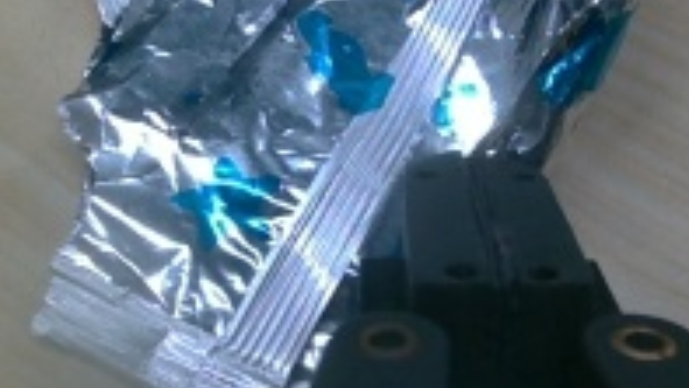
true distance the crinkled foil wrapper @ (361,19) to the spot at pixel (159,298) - 4.6 cm
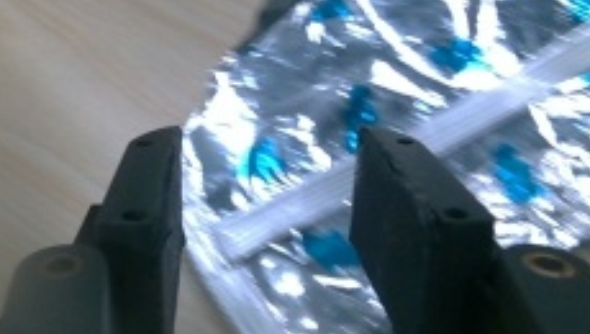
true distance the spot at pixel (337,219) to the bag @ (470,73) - 5.8 cm
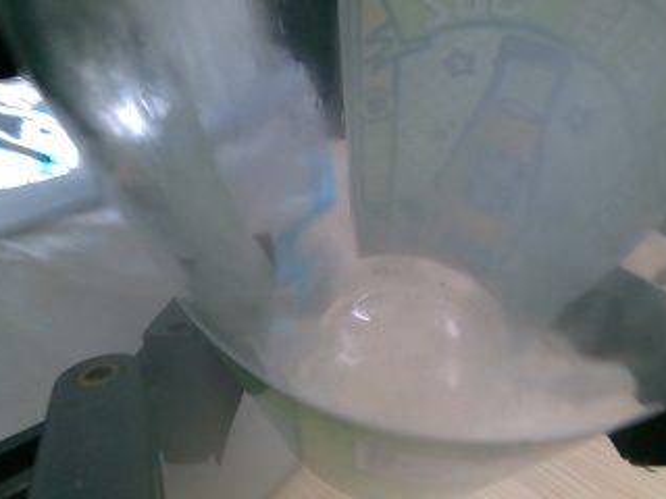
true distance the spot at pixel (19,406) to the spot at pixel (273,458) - 17.2 cm
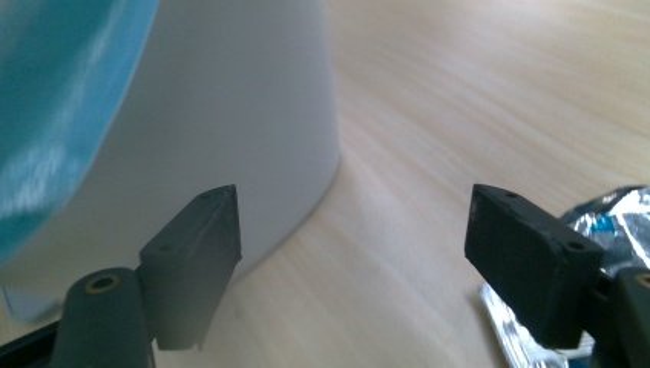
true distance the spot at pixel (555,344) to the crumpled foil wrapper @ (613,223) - 13.9 cm
